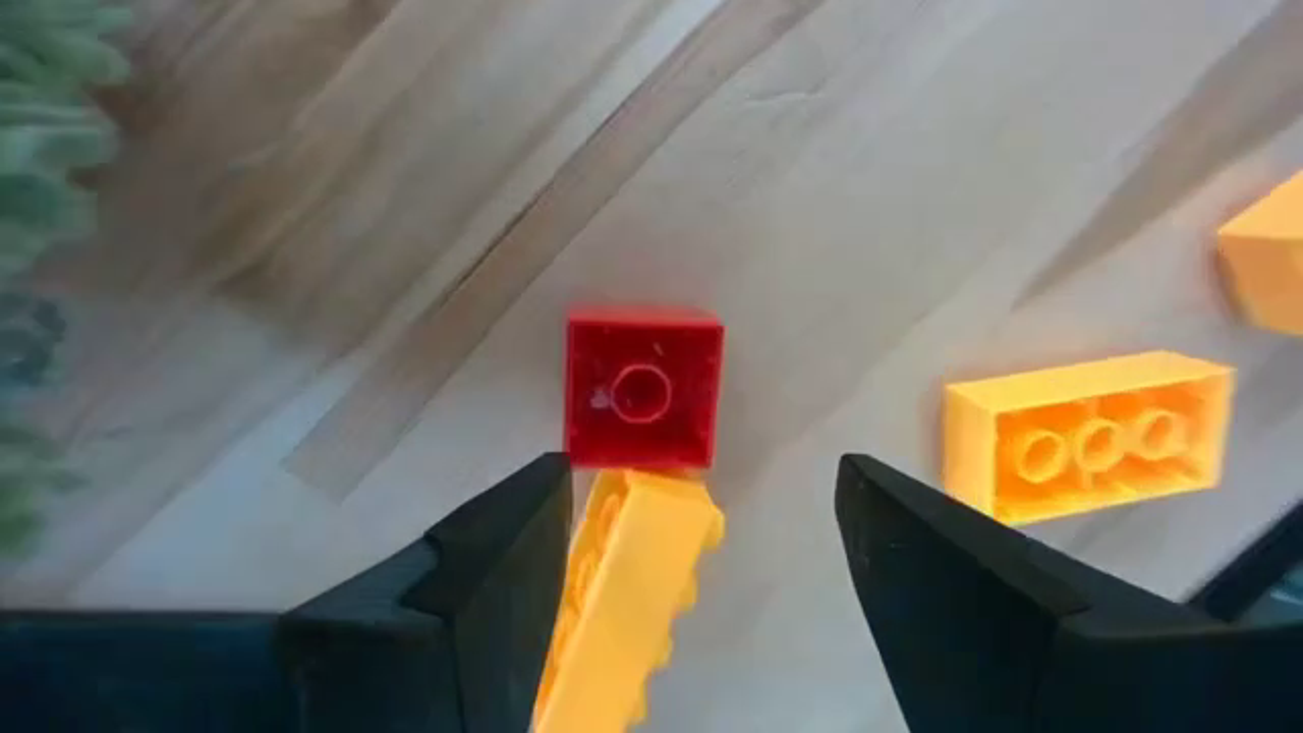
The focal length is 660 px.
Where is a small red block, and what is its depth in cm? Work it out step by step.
Location: (644, 353)
Opposite edges: (566, 385), (716, 389)
Size in pixels = sqrt((716 - 566)**2 + (389 - 385)**2) = 150 px
Actual size ~ 3.1 cm
Depth = focal length * actual size / size in pixels = 660 * 3.1 / 150 = 13.6 cm
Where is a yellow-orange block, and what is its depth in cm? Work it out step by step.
Location: (1080, 438)
Opposite edges: (945, 460), (1228, 414)
Size in pixels = sqrt((1228 - 945)**2 + (460 - 414)**2) = 287 px
Actual size ~ 6.8 cm
Depth = focal length * actual size / size in pixels = 660 * 6.8 / 287 = 15.6 cm
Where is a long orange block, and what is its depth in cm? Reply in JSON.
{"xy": [1259, 237], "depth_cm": 15.9}
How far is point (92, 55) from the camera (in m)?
0.123
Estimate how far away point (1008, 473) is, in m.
0.160
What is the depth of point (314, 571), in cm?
16.1
